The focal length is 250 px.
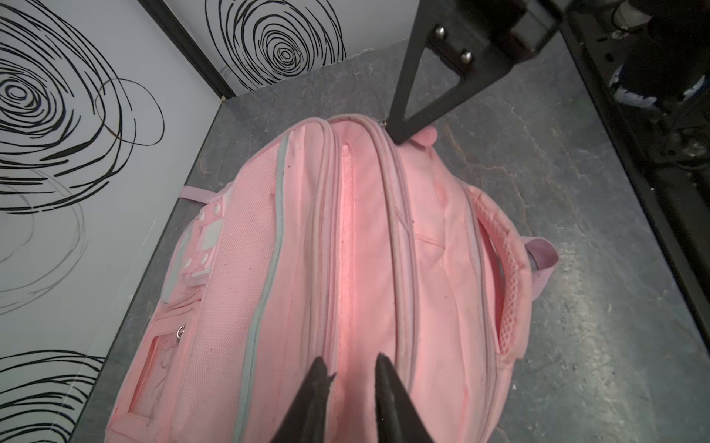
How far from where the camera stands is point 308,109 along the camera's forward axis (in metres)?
0.502

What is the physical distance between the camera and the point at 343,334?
0.395 feet

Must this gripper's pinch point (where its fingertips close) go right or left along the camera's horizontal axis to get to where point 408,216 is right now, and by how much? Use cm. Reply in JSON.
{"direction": "right", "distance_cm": 3.4}

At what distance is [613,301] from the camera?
219mm

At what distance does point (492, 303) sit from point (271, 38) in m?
0.672

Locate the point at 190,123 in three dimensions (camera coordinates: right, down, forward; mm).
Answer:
(-394, -233, 603)

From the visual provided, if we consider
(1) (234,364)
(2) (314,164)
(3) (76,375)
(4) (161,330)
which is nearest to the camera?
(1) (234,364)

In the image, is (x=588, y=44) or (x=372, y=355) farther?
(x=588, y=44)

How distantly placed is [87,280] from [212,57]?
53.7 cm

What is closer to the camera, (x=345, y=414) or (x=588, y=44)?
(x=345, y=414)

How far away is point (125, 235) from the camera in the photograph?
469 millimetres

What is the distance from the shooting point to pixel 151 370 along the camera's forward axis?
0.248m

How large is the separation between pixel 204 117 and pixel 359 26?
1.423 feet

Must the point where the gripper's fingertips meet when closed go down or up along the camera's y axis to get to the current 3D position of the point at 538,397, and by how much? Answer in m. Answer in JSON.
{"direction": "down", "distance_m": 0.085}

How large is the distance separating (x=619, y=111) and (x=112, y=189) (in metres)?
0.766

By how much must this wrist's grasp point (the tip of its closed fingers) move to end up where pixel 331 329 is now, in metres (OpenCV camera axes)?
(-0.009, -0.005, 0.023)

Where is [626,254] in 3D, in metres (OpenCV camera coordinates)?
(0.255, 0.025, 0.230)

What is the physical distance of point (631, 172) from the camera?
25.6 centimetres

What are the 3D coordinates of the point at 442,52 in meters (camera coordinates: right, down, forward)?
(0.058, -0.105, 0.160)

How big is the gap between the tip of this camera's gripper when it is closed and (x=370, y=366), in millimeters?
20

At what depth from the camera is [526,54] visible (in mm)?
129

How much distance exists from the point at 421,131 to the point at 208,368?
203mm

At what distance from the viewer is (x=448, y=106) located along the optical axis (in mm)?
166

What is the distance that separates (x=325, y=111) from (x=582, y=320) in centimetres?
46.7

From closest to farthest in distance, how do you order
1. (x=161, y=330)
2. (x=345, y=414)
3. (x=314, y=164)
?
1. (x=345, y=414)
2. (x=314, y=164)
3. (x=161, y=330)

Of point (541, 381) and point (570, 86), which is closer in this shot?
point (541, 381)

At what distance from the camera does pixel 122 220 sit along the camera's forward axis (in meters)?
0.465
